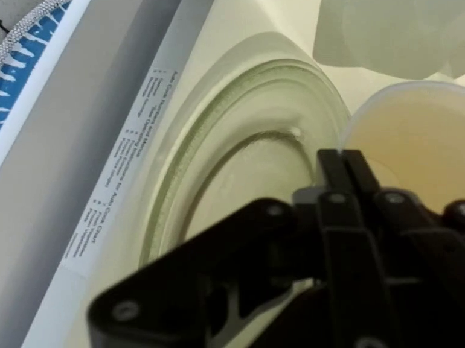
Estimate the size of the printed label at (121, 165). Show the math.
Real size ~ 12.2 cm
Endpoints: (73, 270), (166, 69)
Size in pixels = sqrt((166 - 73)**2 + (270 - 69)**2) = 221 px
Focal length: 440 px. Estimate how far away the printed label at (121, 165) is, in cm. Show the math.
Distance = focal length * real size / size in pixels = 440 * 12.2 / 221 = 24.3 cm
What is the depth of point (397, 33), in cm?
30.4
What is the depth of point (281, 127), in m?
0.342
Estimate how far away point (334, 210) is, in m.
0.120
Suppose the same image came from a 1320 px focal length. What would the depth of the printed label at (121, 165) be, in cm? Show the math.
Distance = focal length * real size / size in pixels = 1320 * 12.2 / 221 = 72.9 cm
